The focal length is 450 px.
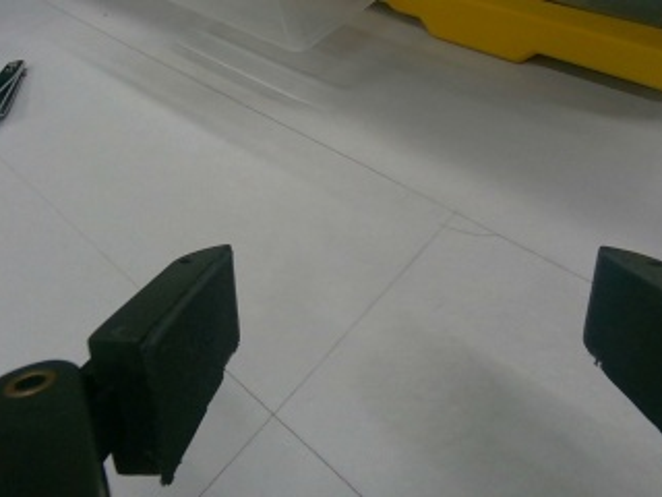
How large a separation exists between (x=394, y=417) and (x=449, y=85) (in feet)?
0.50

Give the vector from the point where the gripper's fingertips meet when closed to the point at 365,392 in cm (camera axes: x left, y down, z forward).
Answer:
(0.8, 3.6, 2.1)

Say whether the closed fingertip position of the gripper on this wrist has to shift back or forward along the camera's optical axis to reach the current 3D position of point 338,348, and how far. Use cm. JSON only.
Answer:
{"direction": "forward", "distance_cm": 3.0}

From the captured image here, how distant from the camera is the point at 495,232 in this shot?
15.6 centimetres

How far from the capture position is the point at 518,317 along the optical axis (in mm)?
137

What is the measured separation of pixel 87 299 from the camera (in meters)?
0.17

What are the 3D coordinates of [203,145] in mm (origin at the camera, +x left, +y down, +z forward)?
(57, -47, 210)

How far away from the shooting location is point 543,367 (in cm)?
12.7

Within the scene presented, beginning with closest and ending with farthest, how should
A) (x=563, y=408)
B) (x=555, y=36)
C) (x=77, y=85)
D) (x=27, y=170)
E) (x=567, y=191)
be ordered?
1. (x=563, y=408)
2. (x=567, y=191)
3. (x=555, y=36)
4. (x=27, y=170)
5. (x=77, y=85)

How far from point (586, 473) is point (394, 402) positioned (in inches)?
2.07

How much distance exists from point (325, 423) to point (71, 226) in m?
0.14

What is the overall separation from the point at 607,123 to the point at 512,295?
96mm

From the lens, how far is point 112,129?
0.23 metres

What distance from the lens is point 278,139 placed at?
0.20 metres

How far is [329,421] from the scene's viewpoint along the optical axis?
0.13 meters

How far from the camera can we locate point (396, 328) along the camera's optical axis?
0.14 meters

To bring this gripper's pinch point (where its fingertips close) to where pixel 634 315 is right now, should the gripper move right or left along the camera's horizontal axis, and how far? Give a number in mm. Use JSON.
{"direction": "right", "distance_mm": 37}

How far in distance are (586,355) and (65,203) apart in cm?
20.8

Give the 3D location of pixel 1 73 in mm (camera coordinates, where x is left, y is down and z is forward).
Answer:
(178, -95, 259)

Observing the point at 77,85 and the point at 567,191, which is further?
the point at 77,85

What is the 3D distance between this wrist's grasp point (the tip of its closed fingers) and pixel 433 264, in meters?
0.04

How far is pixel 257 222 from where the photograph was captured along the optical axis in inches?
6.99

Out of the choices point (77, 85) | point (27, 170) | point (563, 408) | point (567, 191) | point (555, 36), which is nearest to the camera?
point (563, 408)

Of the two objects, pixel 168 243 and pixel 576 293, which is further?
pixel 168 243

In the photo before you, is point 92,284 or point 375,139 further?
point 375,139

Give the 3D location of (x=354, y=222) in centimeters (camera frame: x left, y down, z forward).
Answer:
(-0.9, -1.0, 16.9)

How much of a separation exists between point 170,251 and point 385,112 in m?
0.11
